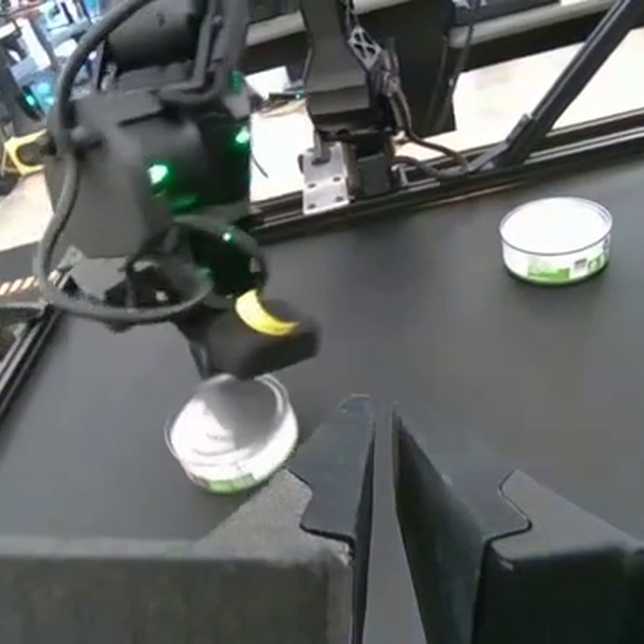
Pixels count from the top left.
left or right of the jaws: the silver-grey metal-lidded round tin at [231, 432]

Left.

Is the lid at [559, 224] on the gripper's right or left side?

Right.

In the wrist camera, up or down from the end effector centerline, how far is the silver-grey metal-lidded round tin at [231, 432]? (in inches)

Down: 5.5 in.

Would the gripper still be short of the silver-grey metal-lidded round tin at [231, 432] after advancing 5 in in the direction it points? (Y/N)

Y.

